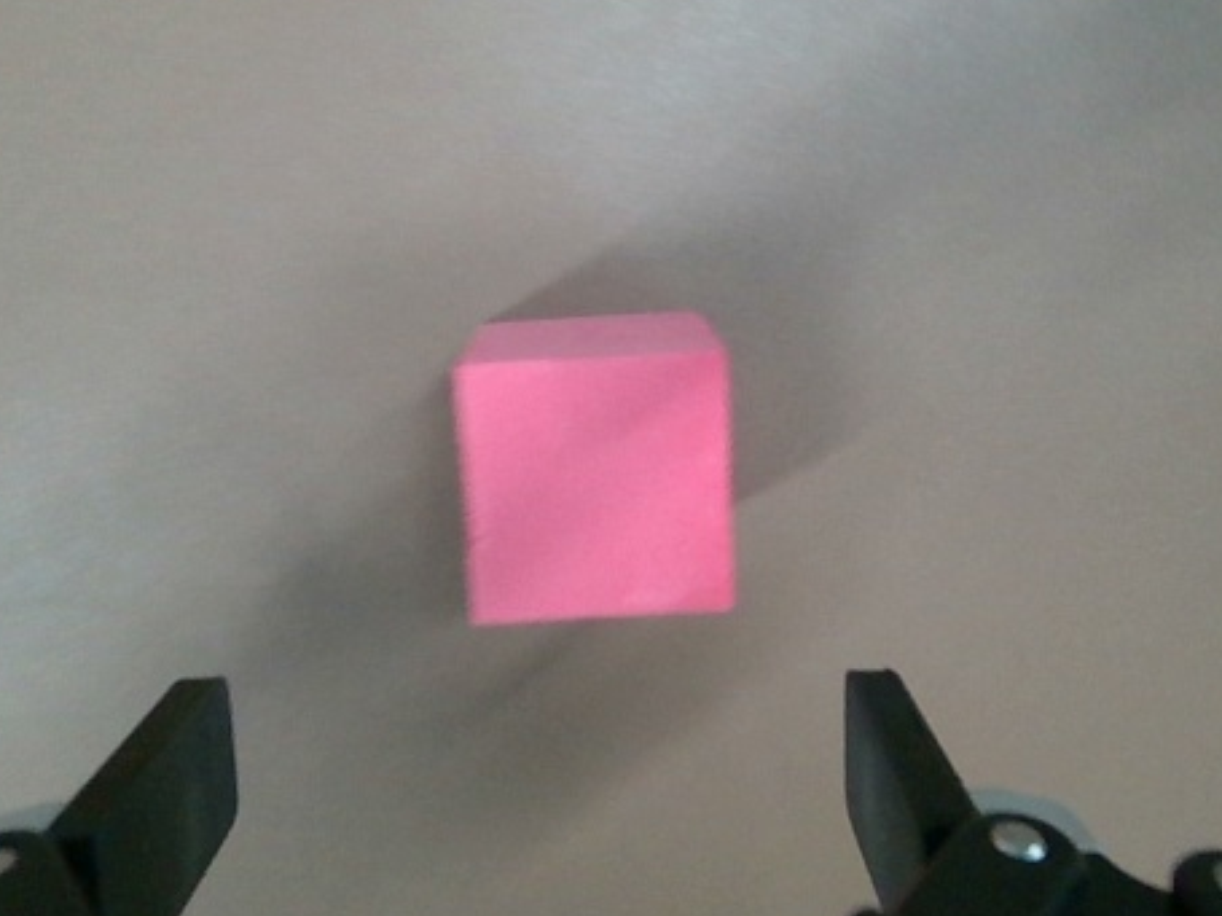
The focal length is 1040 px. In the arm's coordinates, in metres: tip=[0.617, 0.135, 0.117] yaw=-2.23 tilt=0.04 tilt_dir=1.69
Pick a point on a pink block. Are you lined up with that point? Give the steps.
Pink block: at (589, 417)
Spot straight below the gripper: (567, 536)
Gap right in the image ~ 0.005 m
Gap up in the image ~ 0.026 m
Image right, in the arm's axes = (cos(yaw), sin(yaw)) = (cos(-2.23), sin(-2.23)) = (-0.612, -0.790)
Image up, in the arm's axes = (-sin(yaw), cos(yaw)) = (0.790, -0.612)
Move = gap right * image right + gap up * image up = 0.005 * (-0.612, -0.790) + 0.026 * (0.790, -0.612) = (0.017, -0.020) m
Goal = tip + move = (0.617, 0.135) + (0.017, -0.020) = (0.634, 0.115) m
Distance to move = sqrt(0.017**2 + (-0.020)**2) = 0.026 m
Lined up (within 0.02 m)? 0.026 >= 0.02, so no
